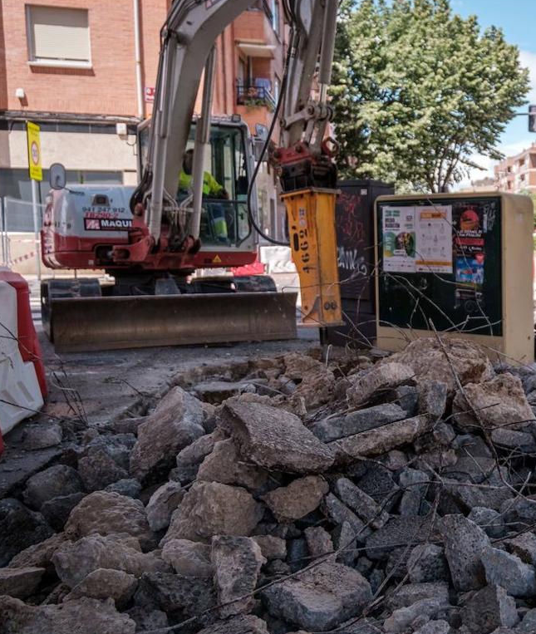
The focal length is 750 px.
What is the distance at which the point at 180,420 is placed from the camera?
4084 millimetres

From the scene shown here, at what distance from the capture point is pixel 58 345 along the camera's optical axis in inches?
366

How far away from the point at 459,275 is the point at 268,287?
4.30m

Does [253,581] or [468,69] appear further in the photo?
[468,69]

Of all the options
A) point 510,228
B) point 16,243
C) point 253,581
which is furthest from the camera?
point 16,243

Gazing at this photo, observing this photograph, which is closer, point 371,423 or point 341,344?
point 371,423

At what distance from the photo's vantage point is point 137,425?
16.2 ft

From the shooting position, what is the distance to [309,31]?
24.6 feet

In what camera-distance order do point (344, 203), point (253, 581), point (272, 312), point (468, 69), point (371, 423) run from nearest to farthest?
point (253, 581) < point (371, 423) < point (344, 203) < point (272, 312) < point (468, 69)

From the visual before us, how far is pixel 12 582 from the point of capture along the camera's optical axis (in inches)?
115

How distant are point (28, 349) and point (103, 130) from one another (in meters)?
20.4

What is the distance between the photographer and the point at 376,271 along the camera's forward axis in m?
7.70

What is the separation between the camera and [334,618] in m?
2.65

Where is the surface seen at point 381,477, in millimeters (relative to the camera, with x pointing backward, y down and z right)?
(-3453, 740, 522)

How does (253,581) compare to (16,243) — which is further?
(16,243)

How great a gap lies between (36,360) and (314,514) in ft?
11.8

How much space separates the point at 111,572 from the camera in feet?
8.98

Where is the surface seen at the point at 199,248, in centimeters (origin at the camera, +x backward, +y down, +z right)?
(-1001, -91, -92)

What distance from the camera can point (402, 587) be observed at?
9.23ft

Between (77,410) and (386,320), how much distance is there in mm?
3438

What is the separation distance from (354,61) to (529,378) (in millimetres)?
29490

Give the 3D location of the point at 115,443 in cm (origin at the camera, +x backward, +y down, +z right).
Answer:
(-443, 74, -90)

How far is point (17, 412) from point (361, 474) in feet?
9.81
